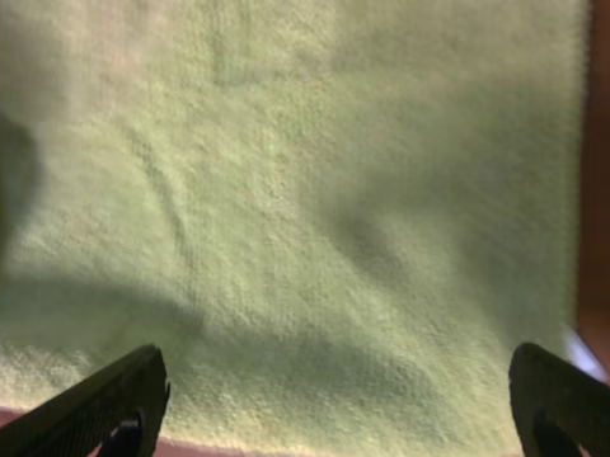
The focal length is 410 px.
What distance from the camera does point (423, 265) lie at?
130 mm

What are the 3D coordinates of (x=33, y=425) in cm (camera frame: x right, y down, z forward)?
(-4.0, 2.9, 6.4)

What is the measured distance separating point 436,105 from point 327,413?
0.106m

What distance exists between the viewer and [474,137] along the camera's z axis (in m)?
0.122

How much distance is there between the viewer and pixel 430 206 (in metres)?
0.129

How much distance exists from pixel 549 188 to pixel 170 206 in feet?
0.440

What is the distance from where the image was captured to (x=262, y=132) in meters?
0.149

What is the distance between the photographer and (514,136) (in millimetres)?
118

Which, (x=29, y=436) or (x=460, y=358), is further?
(x=460, y=358)

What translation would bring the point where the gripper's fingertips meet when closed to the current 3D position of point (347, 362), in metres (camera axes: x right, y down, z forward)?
(0.009, 0.011, 0.044)

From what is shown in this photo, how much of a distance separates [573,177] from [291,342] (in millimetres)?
104

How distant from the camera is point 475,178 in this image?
0.404ft

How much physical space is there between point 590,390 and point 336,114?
0.104 metres

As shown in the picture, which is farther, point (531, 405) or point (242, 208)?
point (242, 208)

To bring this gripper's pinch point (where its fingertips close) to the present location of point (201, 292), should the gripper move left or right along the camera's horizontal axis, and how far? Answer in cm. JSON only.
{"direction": "left", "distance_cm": 4.6}

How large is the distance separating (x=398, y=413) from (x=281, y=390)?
4.1 cm

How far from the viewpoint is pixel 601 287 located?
11.0 centimetres

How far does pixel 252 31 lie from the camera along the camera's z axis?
14.5 centimetres

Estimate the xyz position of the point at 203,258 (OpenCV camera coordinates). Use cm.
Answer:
(-3.9, 1.1, 16.1)

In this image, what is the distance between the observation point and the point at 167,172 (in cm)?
16.6

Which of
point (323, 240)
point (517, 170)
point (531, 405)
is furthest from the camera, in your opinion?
point (323, 240)

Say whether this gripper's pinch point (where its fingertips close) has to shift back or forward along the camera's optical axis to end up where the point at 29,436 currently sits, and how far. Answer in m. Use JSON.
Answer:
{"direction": "back", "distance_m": 0.034}

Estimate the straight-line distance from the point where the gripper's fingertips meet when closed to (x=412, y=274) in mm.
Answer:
51

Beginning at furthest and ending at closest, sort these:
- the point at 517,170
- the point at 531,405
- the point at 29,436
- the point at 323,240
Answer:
1. the point at 323,240
2. the point at 517,170
3. the point at 531,405
4. the point at 29,436

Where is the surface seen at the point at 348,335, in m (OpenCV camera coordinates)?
(0.015, 0.036, 0.140)

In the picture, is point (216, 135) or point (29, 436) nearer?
point (29, 436)

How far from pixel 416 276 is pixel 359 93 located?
6.2 centimetres
